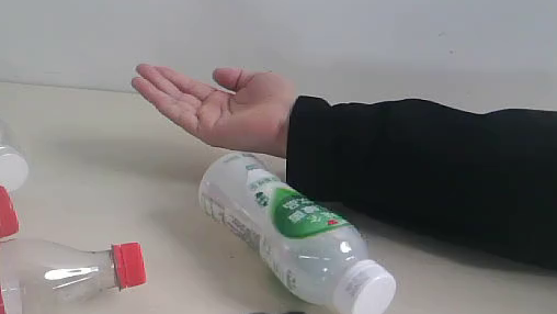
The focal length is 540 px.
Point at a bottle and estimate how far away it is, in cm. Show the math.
Position in the image: (311, 248)
Endpoints: (270, 267), (325, 209)
Apparent span = √((325 - 270)² + (267 - 209)²) = 80 px
True span ≈ 5.7 cm
Depth = focal length · true span / apparent span = 540 · 5.7 / 80 = 38.5 cm
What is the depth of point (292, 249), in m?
0.368
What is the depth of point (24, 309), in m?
0.343
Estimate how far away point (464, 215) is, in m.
0.404
